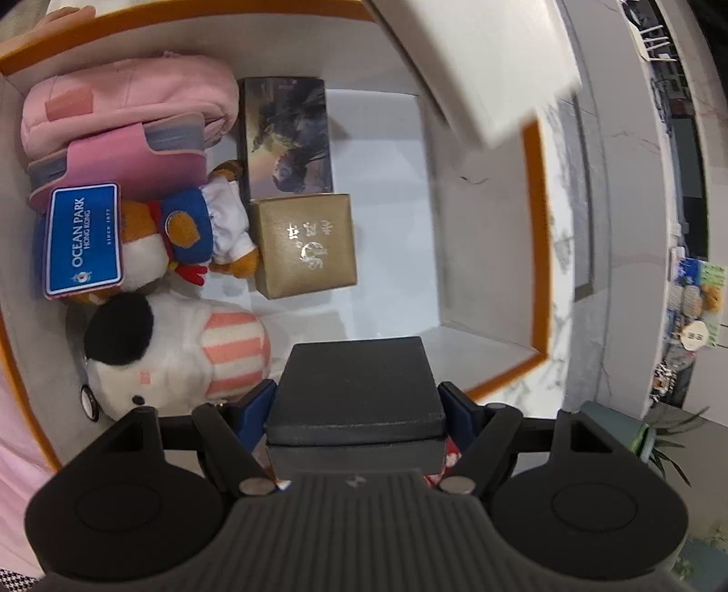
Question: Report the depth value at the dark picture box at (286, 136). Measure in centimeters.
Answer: 20.9 centimeters

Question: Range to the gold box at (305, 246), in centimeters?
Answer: 21.3 centimeters

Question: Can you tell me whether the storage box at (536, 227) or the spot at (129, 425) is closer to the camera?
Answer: the spot at (129, 425)

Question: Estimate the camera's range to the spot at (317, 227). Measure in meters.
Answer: 0.214 meters

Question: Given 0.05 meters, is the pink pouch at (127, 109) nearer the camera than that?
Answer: no

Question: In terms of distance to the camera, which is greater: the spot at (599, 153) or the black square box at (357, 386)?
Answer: the spot at (599, 153)

